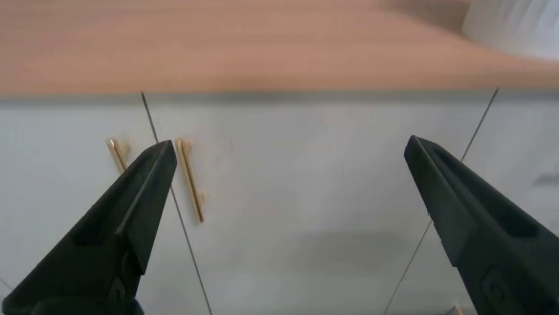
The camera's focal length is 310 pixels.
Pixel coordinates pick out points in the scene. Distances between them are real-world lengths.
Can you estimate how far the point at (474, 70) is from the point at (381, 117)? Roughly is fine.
about 109 millimeters
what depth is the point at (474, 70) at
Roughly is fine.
about 350 millimeters
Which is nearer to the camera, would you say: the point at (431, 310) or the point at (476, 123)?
the point at (476, 123)
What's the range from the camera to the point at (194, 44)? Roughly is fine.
about 397 millimeters
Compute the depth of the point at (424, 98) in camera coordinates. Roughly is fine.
about 359 millimeters
